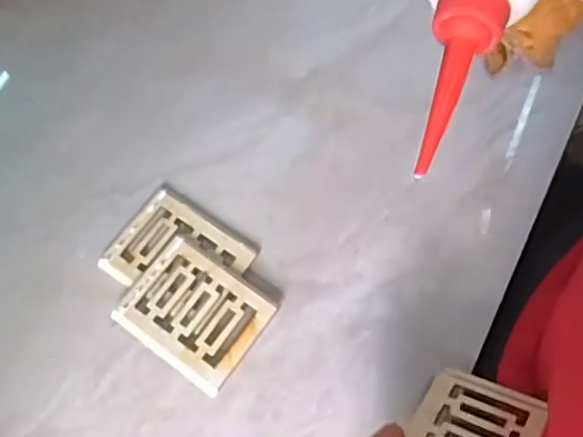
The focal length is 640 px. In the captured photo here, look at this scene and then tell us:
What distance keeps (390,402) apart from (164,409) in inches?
5.22

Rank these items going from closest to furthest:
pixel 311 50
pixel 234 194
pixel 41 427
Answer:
pixel 41 427 < pixel 234 194 < pixel 311 50

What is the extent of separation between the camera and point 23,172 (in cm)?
44.2

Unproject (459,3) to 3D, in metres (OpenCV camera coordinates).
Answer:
(0.067, -0.086, 0.251)

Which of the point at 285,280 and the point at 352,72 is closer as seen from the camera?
the point at 285,280

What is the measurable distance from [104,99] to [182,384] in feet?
0.702

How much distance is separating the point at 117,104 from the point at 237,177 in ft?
0.362

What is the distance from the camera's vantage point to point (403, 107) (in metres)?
0.457

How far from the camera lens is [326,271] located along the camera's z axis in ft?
1.346

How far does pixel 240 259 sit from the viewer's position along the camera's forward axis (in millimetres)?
410

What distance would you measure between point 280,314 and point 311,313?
0.78 inches

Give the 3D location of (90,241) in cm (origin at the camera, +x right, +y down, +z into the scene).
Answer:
(-13.3, 1.5, 42.0)

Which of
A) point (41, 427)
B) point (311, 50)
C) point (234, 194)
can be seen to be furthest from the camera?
point (311, 50)

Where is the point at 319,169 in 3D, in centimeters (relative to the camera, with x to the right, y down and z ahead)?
(1.9, -3.4, 43.7)

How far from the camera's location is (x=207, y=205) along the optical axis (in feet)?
1.402

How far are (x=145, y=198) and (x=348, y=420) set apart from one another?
194 millimetres

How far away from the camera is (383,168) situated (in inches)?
17.17

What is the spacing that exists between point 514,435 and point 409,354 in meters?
0.075

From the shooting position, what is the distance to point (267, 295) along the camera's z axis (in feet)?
1.318

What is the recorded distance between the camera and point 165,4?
0.495 metres

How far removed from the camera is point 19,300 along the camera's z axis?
1.335ft

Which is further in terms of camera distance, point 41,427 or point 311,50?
point 311,50

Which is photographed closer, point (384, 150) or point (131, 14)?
point (384, 150)
